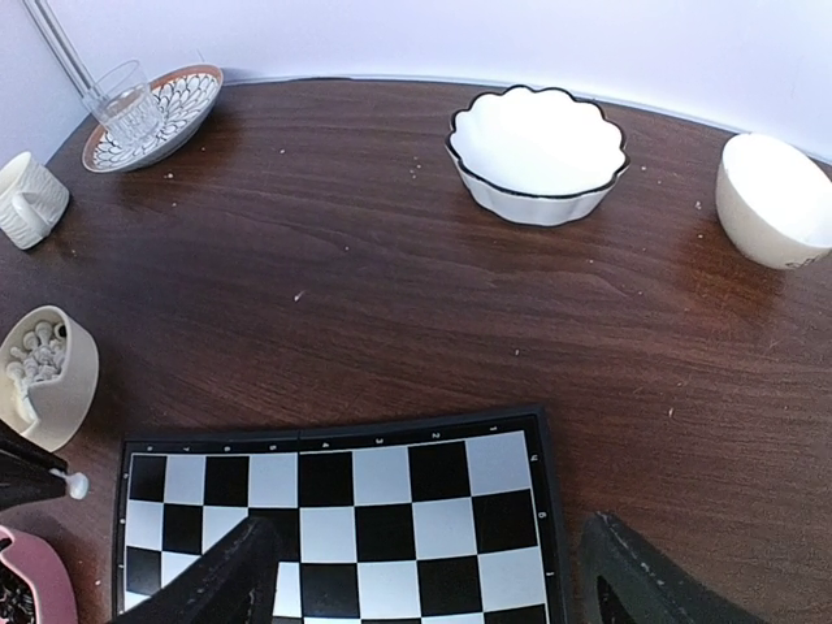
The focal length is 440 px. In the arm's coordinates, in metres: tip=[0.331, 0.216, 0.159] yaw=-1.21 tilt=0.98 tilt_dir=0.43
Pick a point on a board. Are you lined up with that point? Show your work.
Board: at (420, 520)
Spot straight below the gripper: (460, 550)
Gap right in the image ≈ -0.020 m
Gap up in the image ≈ 0.017 m
Image right, in the arm's axes = (cos(yaw), sin(yaw)) = (cos(-1.21), sin(-1.21)) = (0.353, -0.936)
Image up, in the arm's axes = (-sin(yaw), cos(yaw)) = (0.936, 0.353)
Move = gap right · image right + gap up · image up = -0.020 · (0.353, -0.936) + 0.017 · (0.936, 0.353) = (0.009, 0.025) m
New position = tip + move = (0.331, 0.216) + (0.009, 0.025) = (0.340, 0.241) m
Length of the move = √(0.009² + 0.025²) = 0.027 m
Lined up (within 0.02 m)? 0.027 ≥ 0.02, so no
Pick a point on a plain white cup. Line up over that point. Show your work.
Plain white cup: at (772, 191)
Spot straight below the gripper: (460, 550)
Gap right in the image ≈ 0.286 m
Gap up in the image ≈ 0.228 m
Image right, in the arm's axes = (cos(yaw), sin(yaw)) = (cos(-1.21), sin(-1.21)) = (0.353, -0.936)
Image up, in the arm's axes = (-sin(yaw), cos(yaw)) = (0.936, 0.353)
Move = gap right · image right + gap up · image up = 0.286 · (0.353, -0.936) + 0.228 · (0.936, 0.353) = (0.314, -0.187) m
New position = tip + move = (0.331, 0.216) + (0.314, -0.187) = (0.645, 0.029) m
Length of the move = √(0.314² + (-0.187)²) = 0.365 m
Lined up before the move (within 0.02 m)? 0.365 ≥ 0.02, so no
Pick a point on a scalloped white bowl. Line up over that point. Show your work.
Scalloped white bowl: at (538, 156)
Spot straight below the gripper: (460, 550)
Gap right in the image ≈ 0.083 m
Gap up in the image ≈ 0.289 m
Image right, in the arm's axes = (cos(yaw), sin(yaw)) = (cos(-1.21), sin(-1.21)) = (0.353, -0.936)
Image up, in the arm's axes = (-sin(yaw), cos(yaw)) = (0.936, 0.353)
Move = gap right · image right + gap up · image up = 0.083 · (0.353, -0.936) + 0.289 · (0.936, 0.353) = (0.300, 0.024) m
New position = tip + move = (0.331, 0.216) + (0.300, 0.024) = (0.631, 0.240) m
Length of the move = √(0.300² + 0.024²) = 0.301 m
Lined up before the move (within 0.02 m)? 0.301 ≥ 0.02, so no
